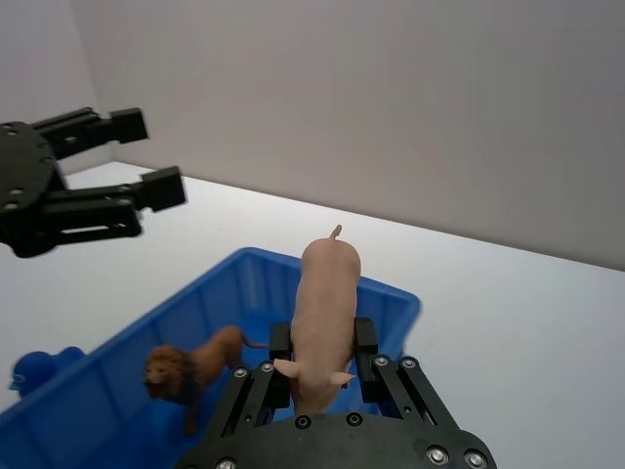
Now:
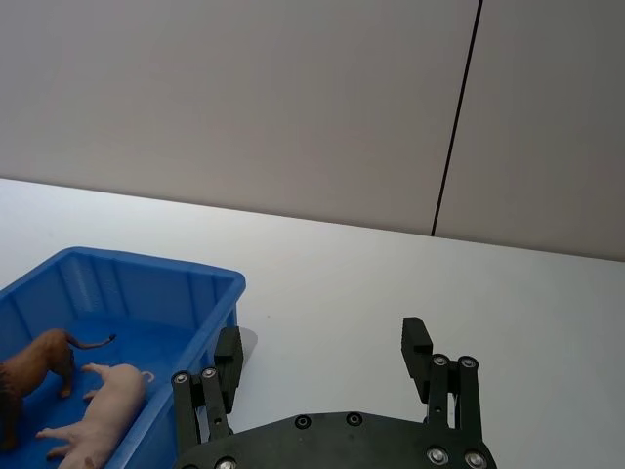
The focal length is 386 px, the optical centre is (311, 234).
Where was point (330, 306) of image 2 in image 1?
[505, 342]
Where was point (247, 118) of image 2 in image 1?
[415, 125]
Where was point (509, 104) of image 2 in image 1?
out of view
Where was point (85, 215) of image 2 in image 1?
[248, 214]
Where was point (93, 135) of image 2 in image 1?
[261, 139]
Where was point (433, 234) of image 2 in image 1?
out of view
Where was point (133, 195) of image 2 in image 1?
[289, 198]
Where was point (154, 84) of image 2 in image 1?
[323, 91]
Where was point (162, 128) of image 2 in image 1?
[325, 134]
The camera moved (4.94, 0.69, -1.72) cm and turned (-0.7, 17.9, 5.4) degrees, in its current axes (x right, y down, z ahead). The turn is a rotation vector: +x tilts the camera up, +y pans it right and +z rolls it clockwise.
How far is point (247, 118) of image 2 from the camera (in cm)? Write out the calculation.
Match in image 1: (415, 125)
Lens distortion: small
With the camera's turn undone = (415, 125) rotated by (0.7, -17.9, -5.4) degrees = (282, 120)
Shift in x = 282 - 247 = 35 px
Pixels from centre = 282 - 311 = -29 px
Depth = (focal length × move right - pixels from centre × move ahead) / shift = (386 × 4.94 - (-29) × (-1.72)) / 35 = (1906.84 - 49.88) / 35 = 1856.96 / 35 = 53.1 cm
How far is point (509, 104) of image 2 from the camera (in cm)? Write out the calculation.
Match in image 1: out of view, so can't triangulate
Estimated depth ≈ 44.1 cm
